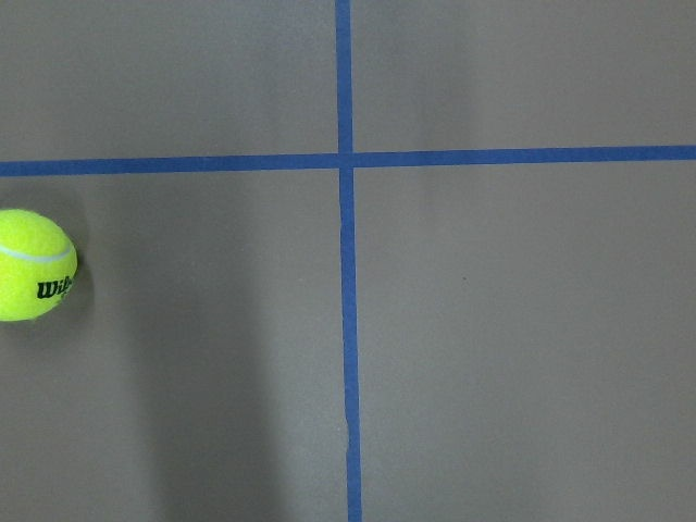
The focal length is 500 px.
[request] From the camera's point of view, is the surface at (538,95) more than 0.2 m away?
[reply] yes
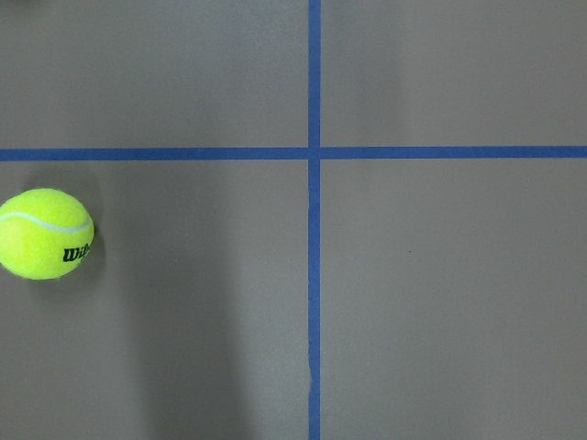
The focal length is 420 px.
[request] From the camera's point of view, is the surface at (236,348) more than 0.3 m away?
[reply] yes
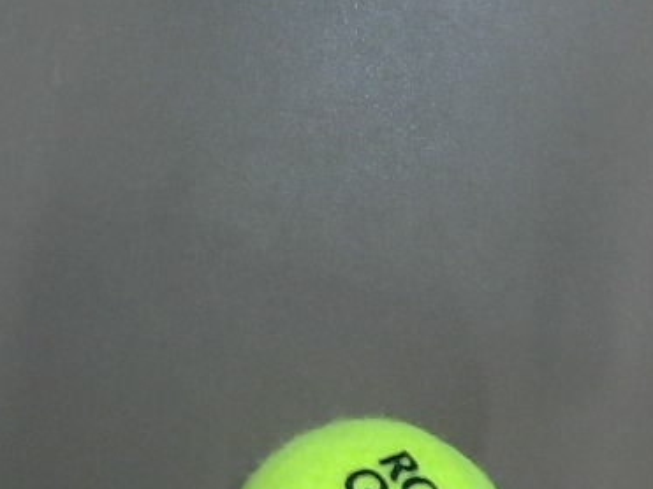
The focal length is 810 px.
[request] From the camera's point of view, is the surface at (571,94) more than 0.1 m away?
[reply] yes
